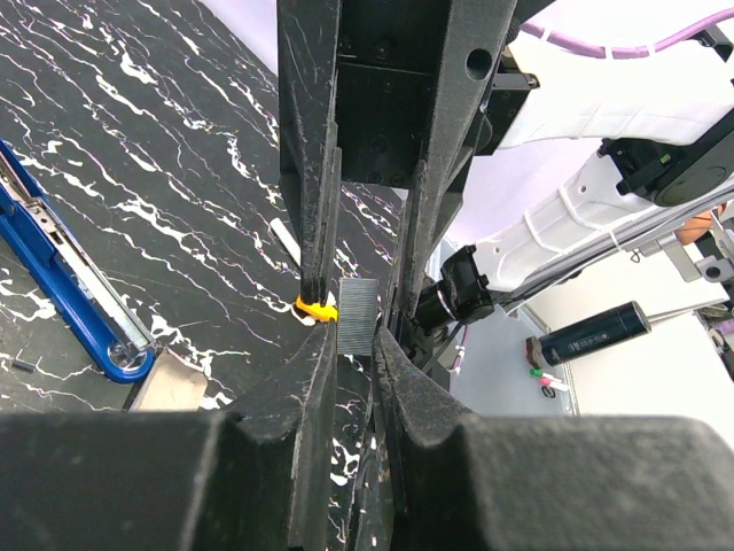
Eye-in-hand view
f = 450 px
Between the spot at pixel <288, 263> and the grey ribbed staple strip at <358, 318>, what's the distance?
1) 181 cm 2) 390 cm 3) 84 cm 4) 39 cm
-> 4
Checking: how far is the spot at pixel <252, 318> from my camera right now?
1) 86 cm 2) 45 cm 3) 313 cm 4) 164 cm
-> 2
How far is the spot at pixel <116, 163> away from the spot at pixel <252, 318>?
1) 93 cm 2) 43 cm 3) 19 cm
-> 3
